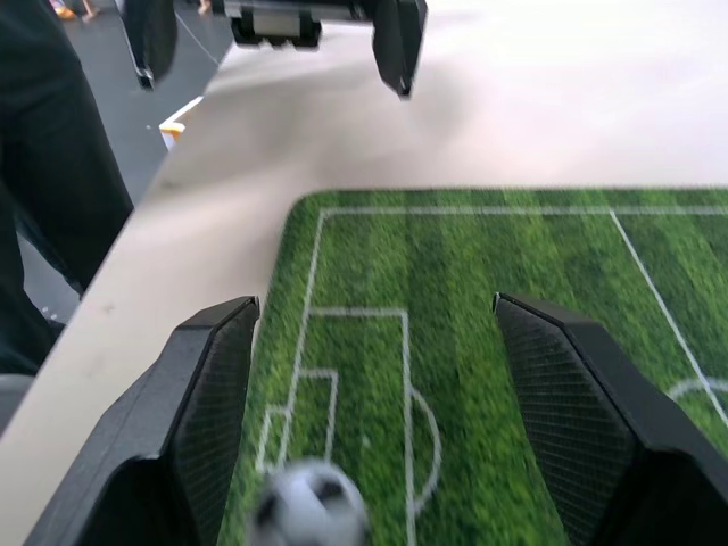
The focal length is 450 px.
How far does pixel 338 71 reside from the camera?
27.4 centimetres

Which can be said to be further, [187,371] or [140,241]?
[140,241]

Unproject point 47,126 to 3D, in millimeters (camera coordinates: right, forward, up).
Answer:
(-378, 539, 177)

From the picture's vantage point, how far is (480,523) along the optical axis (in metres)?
0.09

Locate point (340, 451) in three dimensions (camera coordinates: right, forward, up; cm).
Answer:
(-0.4, 10.7, -4.3)

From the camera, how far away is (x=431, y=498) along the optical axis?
0.10 meters

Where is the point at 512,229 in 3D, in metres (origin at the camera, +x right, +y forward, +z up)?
(0.054, 0.157, 0.015)

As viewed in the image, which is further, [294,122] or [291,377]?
[294,122]

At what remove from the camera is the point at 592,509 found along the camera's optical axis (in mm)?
64

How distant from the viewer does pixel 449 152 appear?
20.4 cm

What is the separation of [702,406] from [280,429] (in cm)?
10.3

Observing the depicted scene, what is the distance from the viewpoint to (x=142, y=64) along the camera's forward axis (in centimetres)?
14.4

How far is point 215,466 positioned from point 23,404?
0.322ft

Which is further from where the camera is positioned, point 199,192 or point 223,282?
point 199,192

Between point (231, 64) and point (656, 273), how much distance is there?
0.894 ft

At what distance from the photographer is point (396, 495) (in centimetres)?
9.9

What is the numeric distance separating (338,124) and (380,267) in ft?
0.37

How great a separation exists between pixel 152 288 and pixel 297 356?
67mm

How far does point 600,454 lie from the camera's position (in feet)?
0.20

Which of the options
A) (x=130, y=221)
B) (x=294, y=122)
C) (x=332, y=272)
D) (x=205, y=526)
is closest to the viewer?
(x=205, y=526)

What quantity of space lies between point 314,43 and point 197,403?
7.17 inches

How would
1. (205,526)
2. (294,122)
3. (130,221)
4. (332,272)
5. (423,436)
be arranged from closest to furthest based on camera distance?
(205,526) < (423,436) < (332,272) < (130,221) < (294,122)

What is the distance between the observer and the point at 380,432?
0.11 meters
